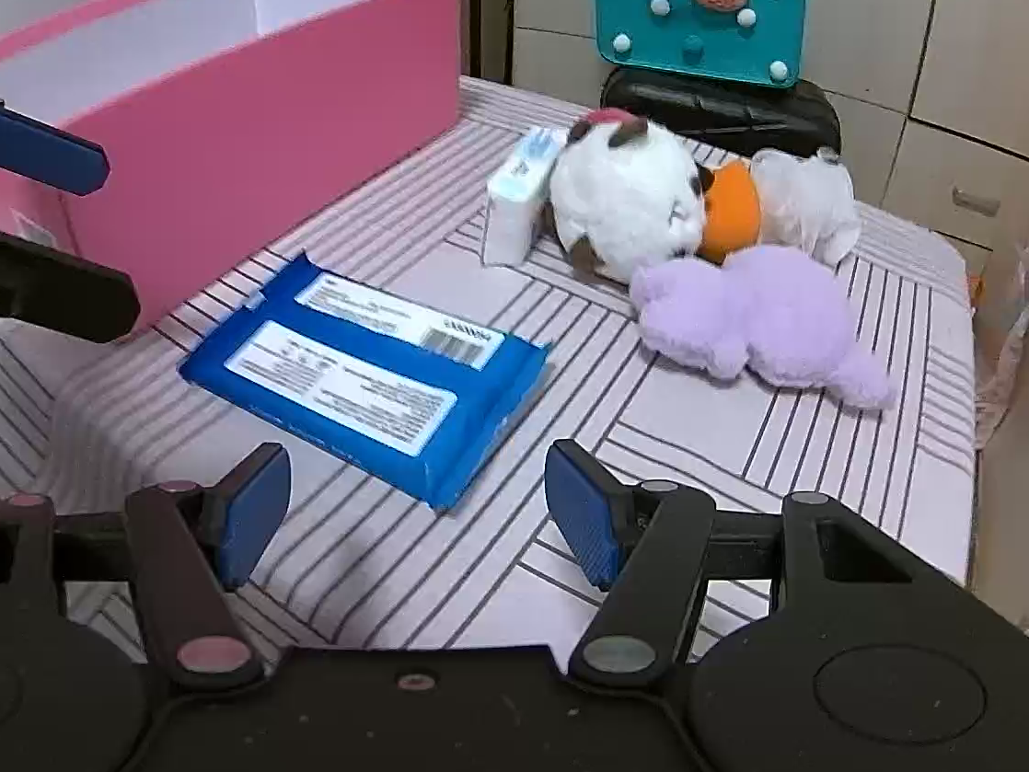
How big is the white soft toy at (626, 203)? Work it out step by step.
True span ≈ 7.5 cm
Edge pixels: (624, 283), (630, 117)
Span in pixels = √((630 - 624)² + (283 - 117)²) = 166 px
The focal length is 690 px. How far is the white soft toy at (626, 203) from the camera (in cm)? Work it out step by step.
Depth = focal length · true span / span in pixels = 690 · 7.5 / 166 = 31.2 cm
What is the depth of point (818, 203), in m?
0.30
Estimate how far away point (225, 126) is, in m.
0.30
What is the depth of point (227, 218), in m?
0.32
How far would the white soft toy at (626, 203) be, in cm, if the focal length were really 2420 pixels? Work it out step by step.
Depth = focal length · true span / span in pixels = 2420 · 7.5 / 166 = 109.3 cm
